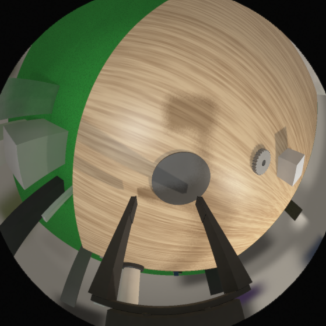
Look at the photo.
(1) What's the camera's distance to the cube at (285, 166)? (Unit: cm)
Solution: 13.0
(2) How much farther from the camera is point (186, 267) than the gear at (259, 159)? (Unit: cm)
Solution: 17.4
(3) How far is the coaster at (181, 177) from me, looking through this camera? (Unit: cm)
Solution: 14.8
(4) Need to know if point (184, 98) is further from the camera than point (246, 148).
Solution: nope
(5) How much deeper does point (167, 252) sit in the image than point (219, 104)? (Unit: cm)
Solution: 11.8
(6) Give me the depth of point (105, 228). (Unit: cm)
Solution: 19.4
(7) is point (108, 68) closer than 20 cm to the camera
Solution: yep
